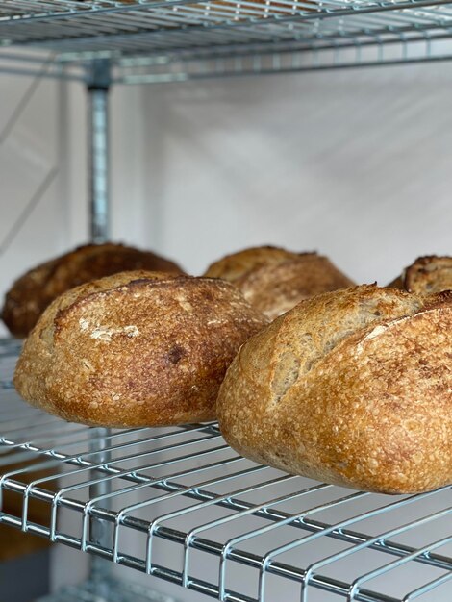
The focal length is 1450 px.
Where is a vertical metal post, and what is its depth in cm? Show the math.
Pixel: (98, 237)
Opposite edges: (98, 60), (102, 598)
Size in the image = sqrt((102 - 98)^2 + (598 - 60)^2) = 538 px
Actual size: about 67.9 cm
Depth = focal length * actual size / size in the image = 1450 * 67.9 / 538 = 183.0 cm
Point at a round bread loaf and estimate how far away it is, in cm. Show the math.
Pixel: (136, 349)
Opposite edges: (14, 378), (264, 320)
Size in the image = sqrt((264 - 14)^2 + (378 - 320)^2) = 257 px
Actual size: about 22.3 cm
Depth = focal length * actual size / size in the image = 1450 * 22.3 / 257 = 125.8 cm
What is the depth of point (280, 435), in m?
1.150
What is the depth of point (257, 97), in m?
1.773
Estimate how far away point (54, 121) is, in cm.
190.3
